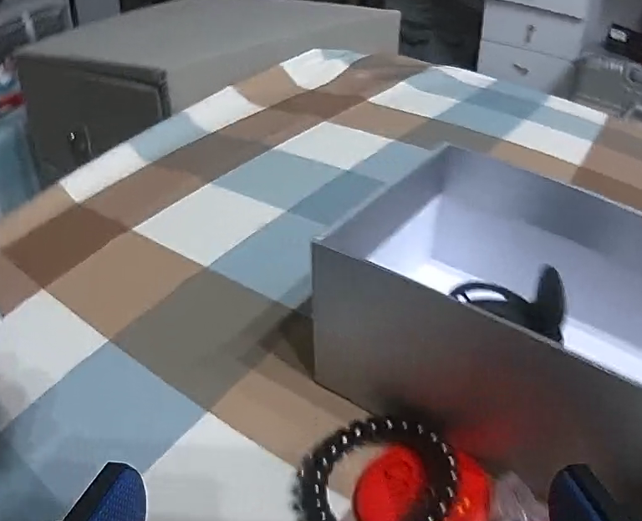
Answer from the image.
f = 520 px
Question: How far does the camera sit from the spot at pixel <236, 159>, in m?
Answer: roughly 0.350 meters

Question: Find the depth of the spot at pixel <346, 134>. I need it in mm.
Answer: roughly 381 millimeters

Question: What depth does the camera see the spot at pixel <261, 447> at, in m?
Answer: roughly 0.168 meters

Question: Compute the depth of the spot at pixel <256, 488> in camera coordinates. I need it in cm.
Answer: roughly 15.5 centimeters

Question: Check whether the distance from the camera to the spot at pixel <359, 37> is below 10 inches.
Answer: no

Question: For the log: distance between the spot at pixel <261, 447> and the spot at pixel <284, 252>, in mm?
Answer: roughly 115 millimeters

